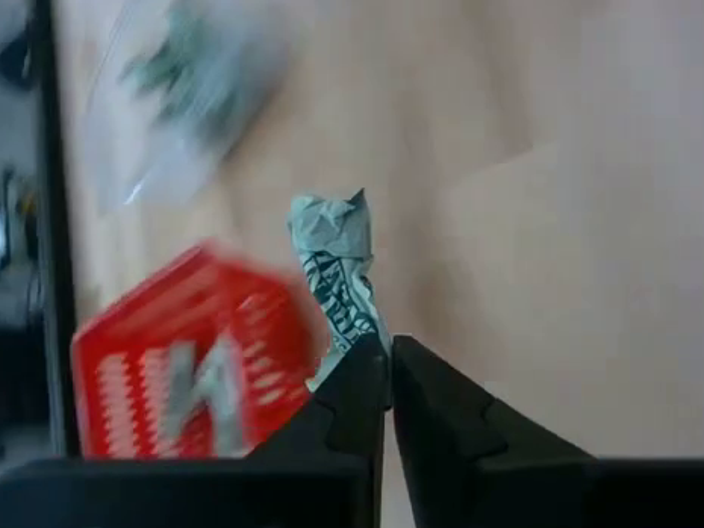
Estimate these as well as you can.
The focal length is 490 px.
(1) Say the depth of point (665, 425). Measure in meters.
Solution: 0.15 meters
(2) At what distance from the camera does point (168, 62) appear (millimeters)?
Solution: 282 millimeters
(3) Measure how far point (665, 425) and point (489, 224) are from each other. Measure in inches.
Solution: 3 inches
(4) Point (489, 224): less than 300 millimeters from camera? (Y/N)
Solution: Y
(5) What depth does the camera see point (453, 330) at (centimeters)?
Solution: 19 centimeters
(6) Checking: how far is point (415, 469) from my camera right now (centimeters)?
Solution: 8 centimeters
